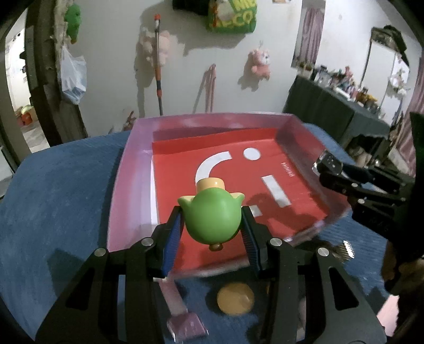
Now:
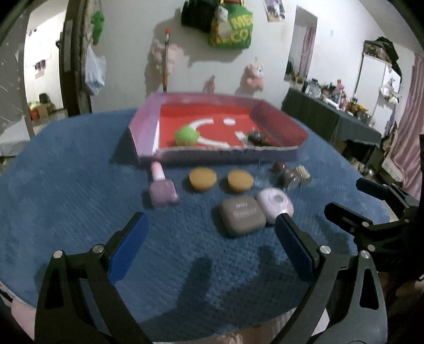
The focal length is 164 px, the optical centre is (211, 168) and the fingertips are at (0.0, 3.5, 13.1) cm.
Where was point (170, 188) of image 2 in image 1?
[197, 328]
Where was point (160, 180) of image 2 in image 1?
[181, 315]
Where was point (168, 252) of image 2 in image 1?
out of view
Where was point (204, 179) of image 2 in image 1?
[237, 302]
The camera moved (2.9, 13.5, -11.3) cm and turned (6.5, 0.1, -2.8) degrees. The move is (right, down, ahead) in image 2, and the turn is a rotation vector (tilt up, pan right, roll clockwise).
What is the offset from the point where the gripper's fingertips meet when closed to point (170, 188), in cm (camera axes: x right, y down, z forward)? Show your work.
Same point in image 1: (197, 328)
Lens distortion: too large to triangulate
Depth ~ 19.4 cm
Right of the camera = (x - centre x) * depth / focal length = (170 - 211) * 19.4 / 164 = -4.8 cm
Down from the camera = (y - centre y) * depth / focal length = (188 - 168) * 19.4 / 164 = 2.4 cm
Offset = (right, down, depth) - fingertips = (-4.8, 2.4, 19.4) - (0.0, 3.5, 13.1) = (-4.8, -1.1, 6.3) cm
Would closing now pinch that exact spot? no
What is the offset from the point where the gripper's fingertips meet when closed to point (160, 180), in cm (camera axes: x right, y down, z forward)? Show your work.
Same point in image 1: (181, 315)
Lens distortion: too large to triangulate
Depth ~ 20.2 cm
Right of the camera = (x - centre x) * depth / focal length = (160 - 211) * 20.2 / 164 = -6.3 cm
Down from the camera = (y - centre y) * depth / focal length = (180 - 168) * 20.2 / 164 = 1.5 cm
Offset = (right, down, depth) - fingertips = (-6.3, 1.5, 20.2) - (0.0, 3.5, 13.1) = (-6.3, -2.0, 7.1) cm
Would closing now pinch that exact spot? no
